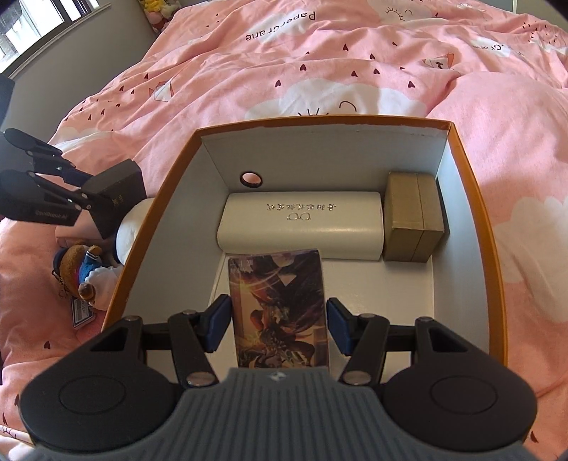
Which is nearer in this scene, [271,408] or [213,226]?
[271,408]

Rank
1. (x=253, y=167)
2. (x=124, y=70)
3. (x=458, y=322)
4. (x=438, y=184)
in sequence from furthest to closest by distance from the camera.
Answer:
(x=124, y=70)
(x=253, y=167)
(x=438, y=184)
(x=458, y=322)

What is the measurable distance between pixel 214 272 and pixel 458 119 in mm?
318

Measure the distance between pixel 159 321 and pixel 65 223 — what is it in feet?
0.389

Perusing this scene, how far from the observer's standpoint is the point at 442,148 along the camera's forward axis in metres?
0.177

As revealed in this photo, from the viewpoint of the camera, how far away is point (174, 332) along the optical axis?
0.081 meters

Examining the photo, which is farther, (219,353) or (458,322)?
(219,353)

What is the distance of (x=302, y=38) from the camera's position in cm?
43.9

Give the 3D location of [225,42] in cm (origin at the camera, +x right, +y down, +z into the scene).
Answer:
(-13.1, -47.5, 50.6)

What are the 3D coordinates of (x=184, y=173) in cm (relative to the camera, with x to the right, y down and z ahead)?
(-7.9, -5.4, 20.5)

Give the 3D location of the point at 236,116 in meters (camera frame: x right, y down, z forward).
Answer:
(-0.059, -0.167, 0.333)

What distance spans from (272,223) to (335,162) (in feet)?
0.267

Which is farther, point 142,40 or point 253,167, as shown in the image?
point 142,40

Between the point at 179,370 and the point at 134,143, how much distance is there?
446 mm

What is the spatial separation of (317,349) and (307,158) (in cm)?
15.6

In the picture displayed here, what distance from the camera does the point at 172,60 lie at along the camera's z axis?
494mm

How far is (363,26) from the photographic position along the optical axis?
16.84 inches

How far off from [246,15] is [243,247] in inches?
24.09

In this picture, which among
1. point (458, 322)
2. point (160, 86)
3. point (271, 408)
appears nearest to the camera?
point (271, 408)

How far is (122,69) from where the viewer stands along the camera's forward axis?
1.271m

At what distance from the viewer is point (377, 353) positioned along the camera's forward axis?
0.070 metres

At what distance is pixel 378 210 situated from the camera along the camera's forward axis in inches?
9.06

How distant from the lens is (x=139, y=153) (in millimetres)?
352
